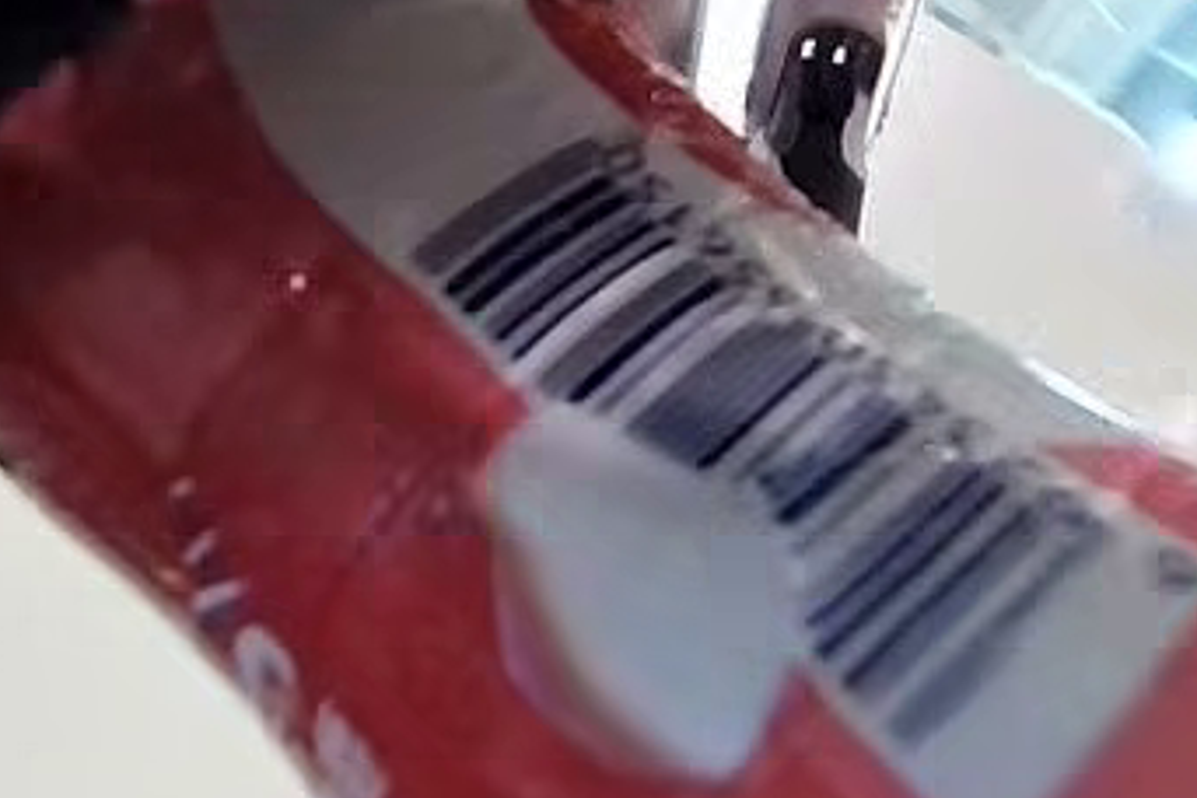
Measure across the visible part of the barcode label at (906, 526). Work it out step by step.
Physical size ≈ 5.0 cm
Edge pixels: (542, 162), (1108, 729)
Size in pixels = √((1108 - 542)² + (729 - 162)²) = 801 px
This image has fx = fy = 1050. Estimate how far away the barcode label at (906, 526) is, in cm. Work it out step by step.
Distance from the camera = focal length · physical size / size in pixels = 1050 · 5.0 / 801 = 6.6 cm
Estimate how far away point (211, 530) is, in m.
0.076
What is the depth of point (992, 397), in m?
0.073
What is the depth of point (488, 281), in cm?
7.6
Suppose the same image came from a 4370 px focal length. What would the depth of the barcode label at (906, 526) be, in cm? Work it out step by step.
Distance from the camera = focal length · physical size / size in pixels = 4370 · 5.0 / 801 = 27.3 cm
